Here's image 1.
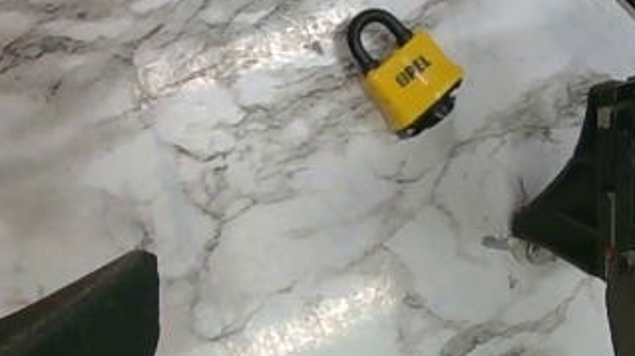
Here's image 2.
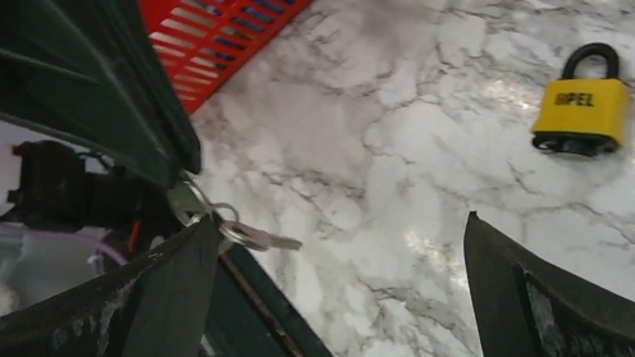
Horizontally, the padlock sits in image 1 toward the right.
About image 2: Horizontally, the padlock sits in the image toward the right.
